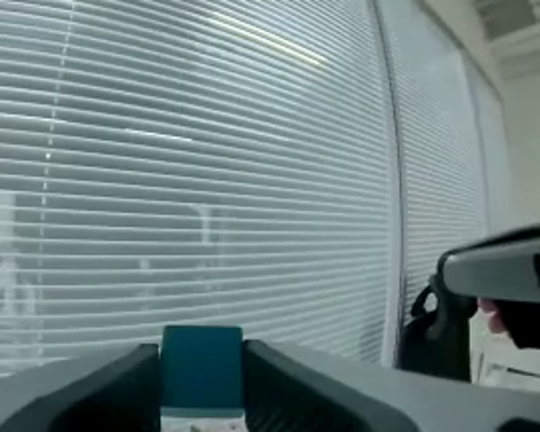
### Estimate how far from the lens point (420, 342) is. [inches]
I'd say 31.4 in.

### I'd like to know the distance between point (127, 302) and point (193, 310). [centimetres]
Looks like 12.0 cm.

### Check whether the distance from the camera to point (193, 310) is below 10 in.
No

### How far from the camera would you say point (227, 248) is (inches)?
That's 21.9 in.

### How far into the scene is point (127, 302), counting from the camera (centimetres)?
Roughly 43.2 cm.

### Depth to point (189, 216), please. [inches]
20.0 in.

